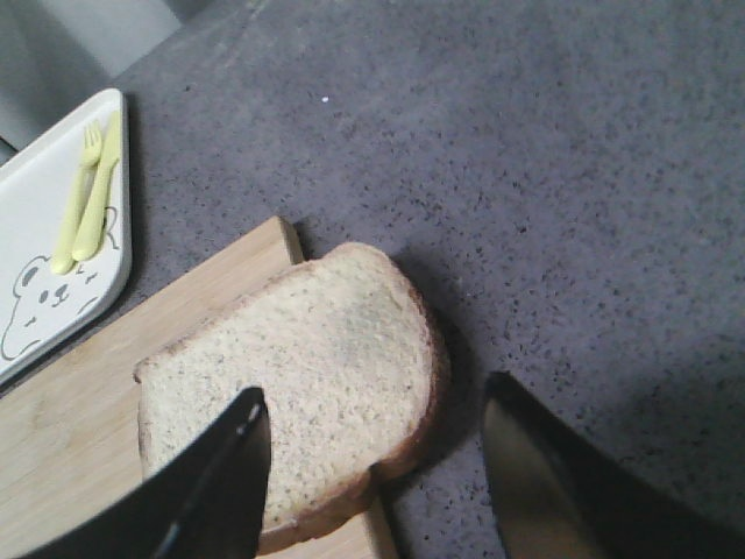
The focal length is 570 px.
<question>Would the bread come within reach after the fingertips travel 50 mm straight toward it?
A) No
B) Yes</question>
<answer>A</answer>
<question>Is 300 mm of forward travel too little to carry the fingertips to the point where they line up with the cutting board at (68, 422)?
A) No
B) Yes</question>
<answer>A</answer>
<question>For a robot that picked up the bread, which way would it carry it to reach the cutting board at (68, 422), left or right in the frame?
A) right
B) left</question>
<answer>B</answer>
